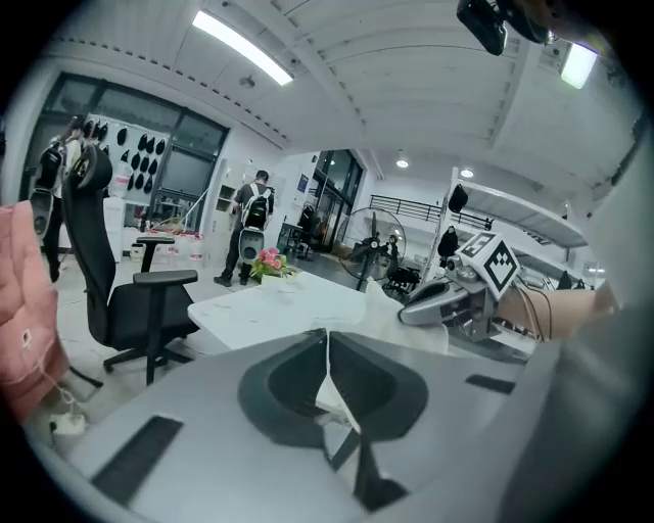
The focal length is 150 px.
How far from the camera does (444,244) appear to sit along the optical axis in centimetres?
112.7

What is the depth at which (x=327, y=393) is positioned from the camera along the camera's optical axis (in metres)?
0.205

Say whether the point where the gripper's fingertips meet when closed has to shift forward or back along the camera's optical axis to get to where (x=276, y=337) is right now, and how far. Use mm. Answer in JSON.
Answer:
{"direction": "forward", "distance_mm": 199}

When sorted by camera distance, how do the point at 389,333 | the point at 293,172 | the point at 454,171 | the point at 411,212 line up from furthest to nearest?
1. the point at 411,212
2. the point at 293,172
3. the point at 454,171
4. the point at 389,333

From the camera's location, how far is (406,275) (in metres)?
2.649

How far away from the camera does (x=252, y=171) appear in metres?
2.333

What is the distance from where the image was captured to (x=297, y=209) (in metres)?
4.023

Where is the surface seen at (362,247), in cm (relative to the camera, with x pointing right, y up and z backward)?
(37.5, 10.8, -158.5)

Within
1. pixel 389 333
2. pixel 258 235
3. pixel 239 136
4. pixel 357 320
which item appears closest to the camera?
pixel 389 333

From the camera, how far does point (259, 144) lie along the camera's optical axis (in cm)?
257.5

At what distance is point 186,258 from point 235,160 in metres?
1.720

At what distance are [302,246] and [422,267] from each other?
3.234 meters

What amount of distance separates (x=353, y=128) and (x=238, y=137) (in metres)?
2.085

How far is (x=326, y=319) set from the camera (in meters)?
0.458

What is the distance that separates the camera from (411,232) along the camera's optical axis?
652.8 cm

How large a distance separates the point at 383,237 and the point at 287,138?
312.9cm

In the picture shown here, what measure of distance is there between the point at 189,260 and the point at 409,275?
3.662m

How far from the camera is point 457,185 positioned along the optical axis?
107.3 centimetres

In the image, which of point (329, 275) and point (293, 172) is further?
point (293, 172)

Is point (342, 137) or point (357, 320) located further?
point (342, 137)

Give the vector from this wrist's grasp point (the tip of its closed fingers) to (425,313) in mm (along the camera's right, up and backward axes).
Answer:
(133, -25, -81)

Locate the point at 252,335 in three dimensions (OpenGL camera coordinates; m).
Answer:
(-0.155, -0.164, -0.289)

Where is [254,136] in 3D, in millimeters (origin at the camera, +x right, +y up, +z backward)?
(-1418, 2428, -2441)

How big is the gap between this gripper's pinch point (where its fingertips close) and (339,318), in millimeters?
411

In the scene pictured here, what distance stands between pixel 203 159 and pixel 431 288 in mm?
3603

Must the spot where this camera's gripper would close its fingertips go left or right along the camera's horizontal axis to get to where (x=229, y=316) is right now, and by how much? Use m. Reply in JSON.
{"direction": "left", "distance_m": 0.237}
